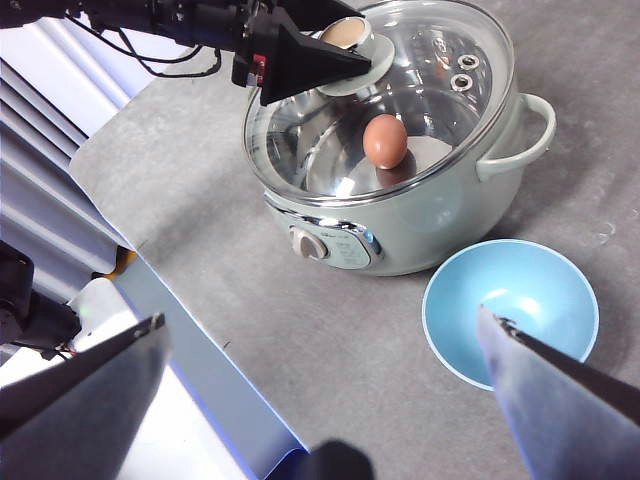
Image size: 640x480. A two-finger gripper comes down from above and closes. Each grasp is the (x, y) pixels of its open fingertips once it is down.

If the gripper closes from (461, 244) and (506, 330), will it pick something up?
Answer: Yes

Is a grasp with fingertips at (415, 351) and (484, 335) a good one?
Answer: Yes

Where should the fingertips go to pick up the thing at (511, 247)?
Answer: [[492, 321], [605, 313]]

